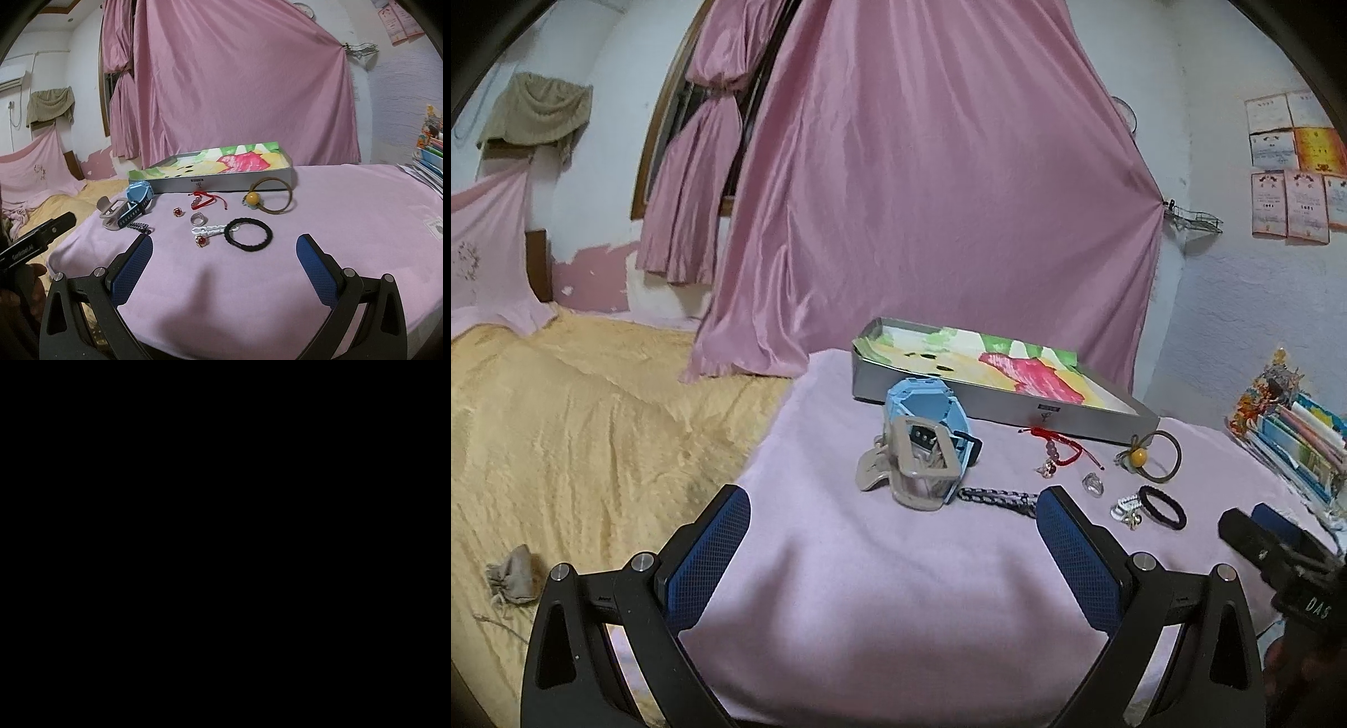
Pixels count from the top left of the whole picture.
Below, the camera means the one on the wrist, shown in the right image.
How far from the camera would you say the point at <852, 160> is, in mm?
924
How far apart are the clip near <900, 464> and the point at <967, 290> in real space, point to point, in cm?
100
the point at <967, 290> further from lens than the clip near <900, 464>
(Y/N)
Y.
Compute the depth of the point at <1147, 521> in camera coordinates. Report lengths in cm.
20
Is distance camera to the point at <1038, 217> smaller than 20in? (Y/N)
N.
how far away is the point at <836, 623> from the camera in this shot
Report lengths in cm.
11
